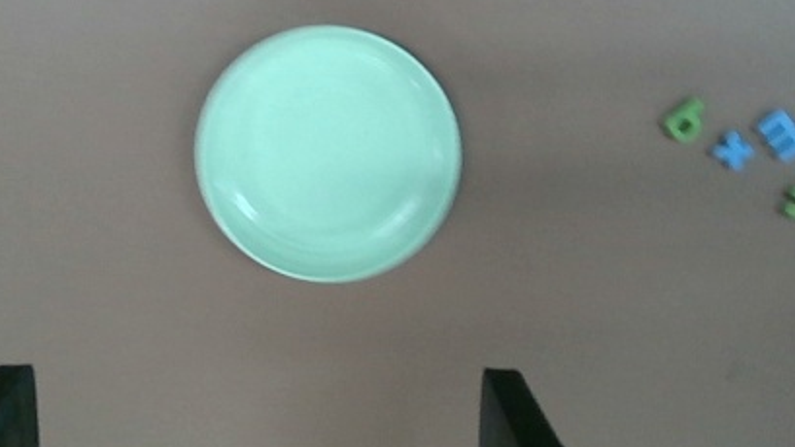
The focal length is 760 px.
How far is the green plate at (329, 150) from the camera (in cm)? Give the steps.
Real size ≈ 20.4 cm
Edge pixels: (195, 154), (461, 154)
Size in pixels = 461 − 195 = 266 px
Depth = focal length × real size / size in pixels = 760 × 20.4 / 266 = 58.3 cm
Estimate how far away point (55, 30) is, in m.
0.583
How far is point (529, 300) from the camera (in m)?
0.623
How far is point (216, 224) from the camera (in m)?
0.611
